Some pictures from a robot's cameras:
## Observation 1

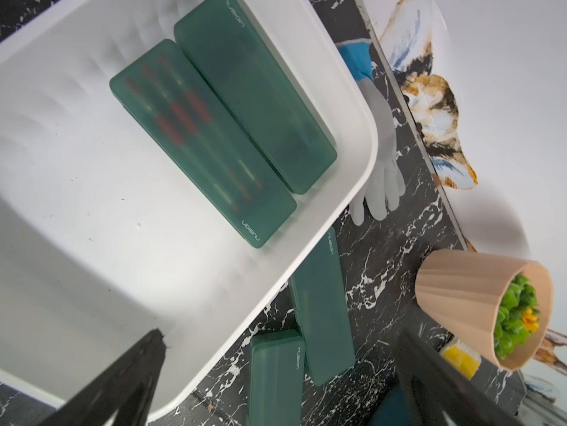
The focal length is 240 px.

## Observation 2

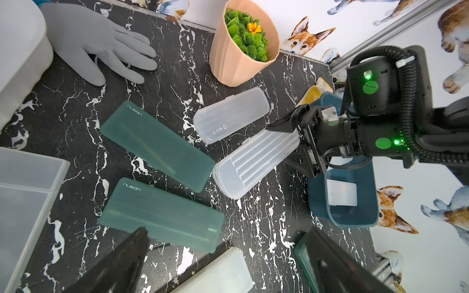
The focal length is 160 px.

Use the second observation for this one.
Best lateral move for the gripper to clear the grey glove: right.
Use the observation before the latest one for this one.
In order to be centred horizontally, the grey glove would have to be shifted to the left.
